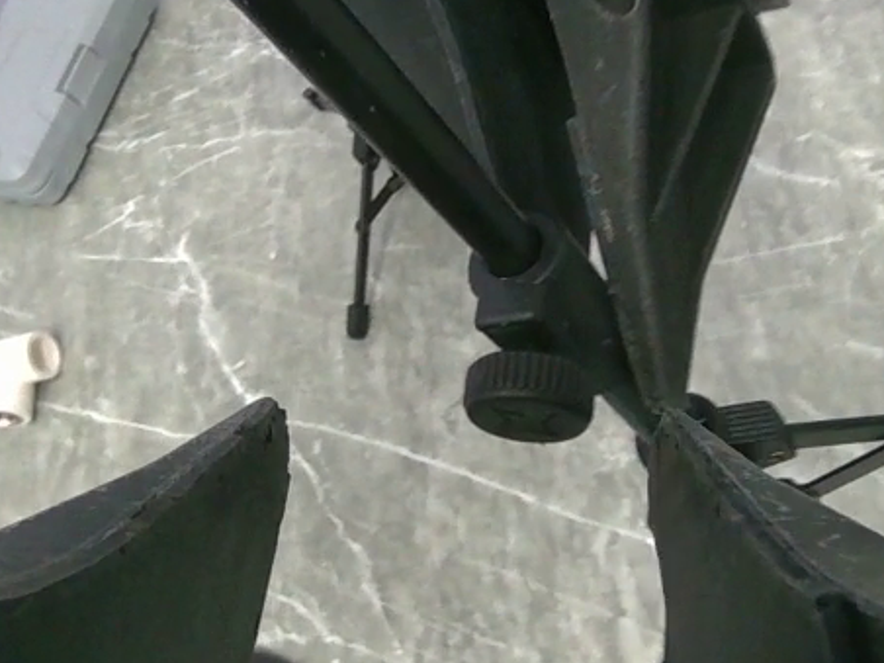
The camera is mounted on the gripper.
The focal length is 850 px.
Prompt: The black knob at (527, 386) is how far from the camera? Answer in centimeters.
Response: 14.4 cm.

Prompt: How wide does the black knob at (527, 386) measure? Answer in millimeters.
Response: 23 mm.

